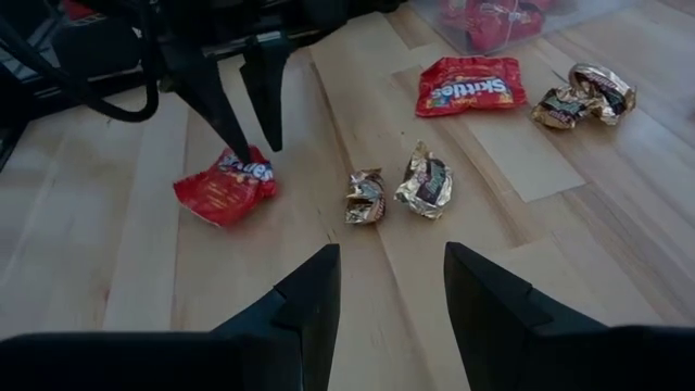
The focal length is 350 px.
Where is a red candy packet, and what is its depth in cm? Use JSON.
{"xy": [467, 83], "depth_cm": 28.4}
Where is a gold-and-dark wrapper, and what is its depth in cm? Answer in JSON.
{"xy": [424, 191], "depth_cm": 21.8}
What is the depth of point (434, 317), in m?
0.19
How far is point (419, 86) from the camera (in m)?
0.31
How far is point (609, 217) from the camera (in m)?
0.20
